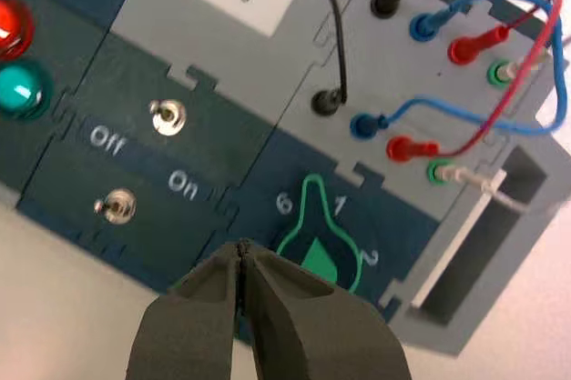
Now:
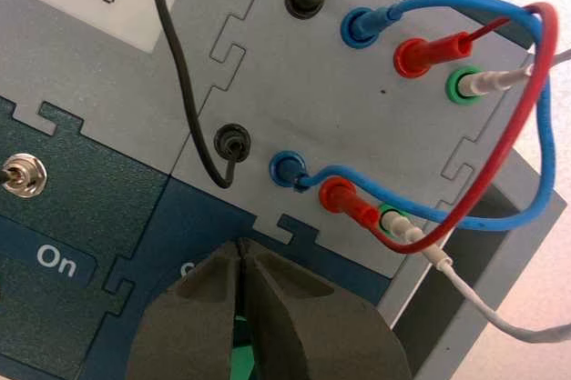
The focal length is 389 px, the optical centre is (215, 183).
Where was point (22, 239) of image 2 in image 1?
[159, 166]
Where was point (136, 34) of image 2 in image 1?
[261, 24]
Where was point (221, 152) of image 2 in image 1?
[316, 110]
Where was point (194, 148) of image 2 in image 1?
[296, 106]
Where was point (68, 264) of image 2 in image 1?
[191, 188]
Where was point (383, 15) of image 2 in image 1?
[443, 14]
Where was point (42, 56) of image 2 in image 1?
[194, 34]
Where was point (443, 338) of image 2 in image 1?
[483, 277]
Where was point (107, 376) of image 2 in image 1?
hidden
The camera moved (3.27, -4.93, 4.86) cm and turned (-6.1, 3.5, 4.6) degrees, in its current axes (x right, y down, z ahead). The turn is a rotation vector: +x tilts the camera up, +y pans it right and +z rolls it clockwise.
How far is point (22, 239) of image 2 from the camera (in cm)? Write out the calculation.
Match in image 1: (159, 166)
Lens distortion: small
With the camera's turn undone = (159, 166) rotated by (6.1, -3.5, -4.6) degrees = (131, 129)
Parallax in y = 129 - 239 = -110 px
Pixels from centre = 129 - 183 = -54 px
Depth = (focal length * move down - pixels from centre * move ahead) / parallax = (389 * (-4.93) - (-54) * 4.86) / (-110) = (-1917.77 - (-262.44)) / (-110) = -1655.33 / (-110) = 15.0 cm
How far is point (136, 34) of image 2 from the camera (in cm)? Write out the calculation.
Match in image 1: (261, 24)
Lens distortion: small
With the camera's turn undone = (261, 24) rotated by (6.1, -3.5, -4.6) degrees = (224, -28)
Parallax in x = 224 - 136 = 88 px
Pixels from centre = 224 - 215 = 9 px
Depth = (focal length * move right - pixels from centre * move ahead) / parallax = (389 * 3.27 - 9 * 4.86) / 88 = (1272.03 - 43.74) / 88 = 1228.29 / 88 = 14.0 cm
